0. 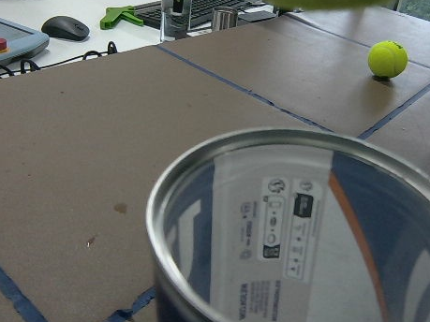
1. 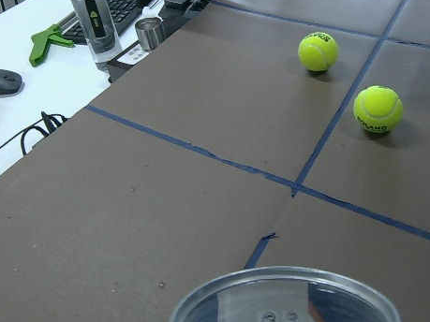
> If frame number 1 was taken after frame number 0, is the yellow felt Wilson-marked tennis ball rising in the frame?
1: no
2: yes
1
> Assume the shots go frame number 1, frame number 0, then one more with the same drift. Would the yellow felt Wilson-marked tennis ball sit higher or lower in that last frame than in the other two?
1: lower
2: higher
2
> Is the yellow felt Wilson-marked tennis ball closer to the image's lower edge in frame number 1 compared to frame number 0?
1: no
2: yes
2
